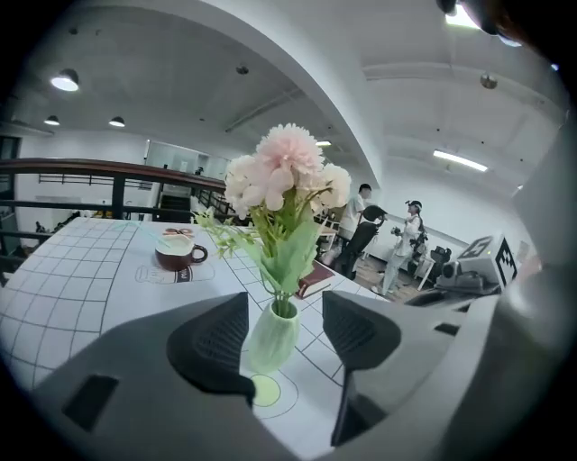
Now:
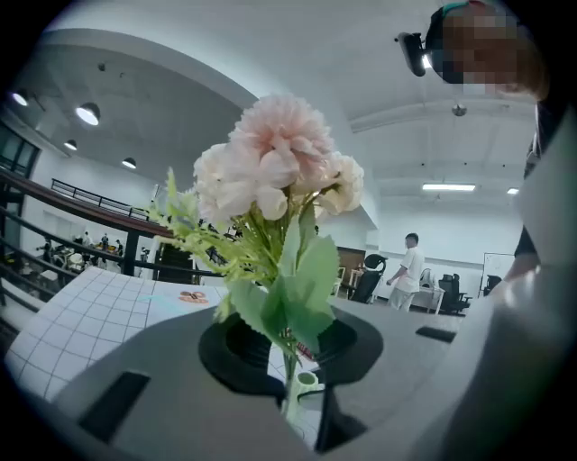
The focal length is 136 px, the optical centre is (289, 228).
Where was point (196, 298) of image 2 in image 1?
[181, 233]
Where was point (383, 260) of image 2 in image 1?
[382, 214]
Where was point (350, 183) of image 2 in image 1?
moved
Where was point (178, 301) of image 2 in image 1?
[162, 236]
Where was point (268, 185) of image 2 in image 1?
moved
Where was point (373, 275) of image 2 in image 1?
[370, 227]
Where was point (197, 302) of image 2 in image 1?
[183, 236]
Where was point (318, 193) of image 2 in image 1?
moved
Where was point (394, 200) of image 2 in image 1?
[401, 162]
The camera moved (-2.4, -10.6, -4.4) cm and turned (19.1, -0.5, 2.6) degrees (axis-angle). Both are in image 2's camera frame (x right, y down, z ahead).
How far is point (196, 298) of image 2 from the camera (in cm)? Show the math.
Same point in image 1: (181, 233)
Lens distortion: too large to triangulate
Depth by eye ≈ 47.7 cm
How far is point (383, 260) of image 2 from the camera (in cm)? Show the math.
Same point in image 1: (382, 214)
Lens distortion: too large to triangulate
Depth by eye ≈ 117.2 cm
